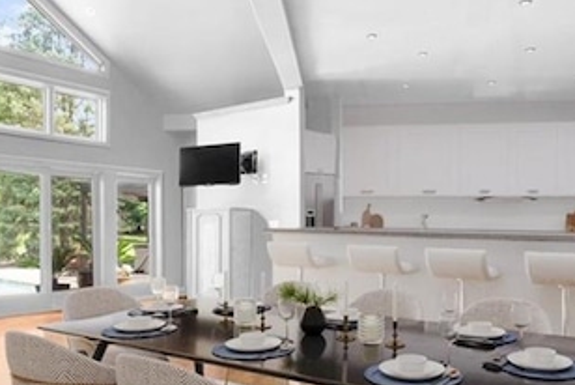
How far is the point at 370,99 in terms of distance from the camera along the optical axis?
864 centimetres

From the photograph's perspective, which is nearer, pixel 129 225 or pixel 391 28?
pixel 391 28

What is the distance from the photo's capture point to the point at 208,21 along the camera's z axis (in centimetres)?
748

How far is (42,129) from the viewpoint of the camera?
7.88m

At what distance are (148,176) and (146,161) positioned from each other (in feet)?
0.81

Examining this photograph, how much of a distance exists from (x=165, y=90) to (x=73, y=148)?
69.5 inches

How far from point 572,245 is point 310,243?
87.6 inches

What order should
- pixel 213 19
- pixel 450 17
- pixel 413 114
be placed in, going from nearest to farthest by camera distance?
pixel 450 17, pixel 213 19, pixel 413 114

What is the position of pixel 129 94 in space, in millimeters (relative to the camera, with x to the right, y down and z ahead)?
(-2459, -1504, 9071)

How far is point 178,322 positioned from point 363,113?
6610mm

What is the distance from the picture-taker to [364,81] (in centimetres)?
759

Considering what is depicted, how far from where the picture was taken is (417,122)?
28.9ft

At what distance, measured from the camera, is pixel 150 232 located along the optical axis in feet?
30.6

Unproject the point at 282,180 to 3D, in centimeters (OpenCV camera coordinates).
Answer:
(-8, -14, 742)

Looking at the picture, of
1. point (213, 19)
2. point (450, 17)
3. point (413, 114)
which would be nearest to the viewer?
point (450, 17)

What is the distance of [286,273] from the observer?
18.8ft

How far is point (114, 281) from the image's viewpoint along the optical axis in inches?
345

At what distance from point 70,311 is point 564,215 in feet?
24.1

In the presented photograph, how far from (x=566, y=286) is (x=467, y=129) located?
185 inches

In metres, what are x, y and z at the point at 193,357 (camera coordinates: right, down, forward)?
(-0.35, 0.61, 2.11)

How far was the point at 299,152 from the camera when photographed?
7254mm

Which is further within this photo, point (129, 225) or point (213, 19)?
point (129, 225)
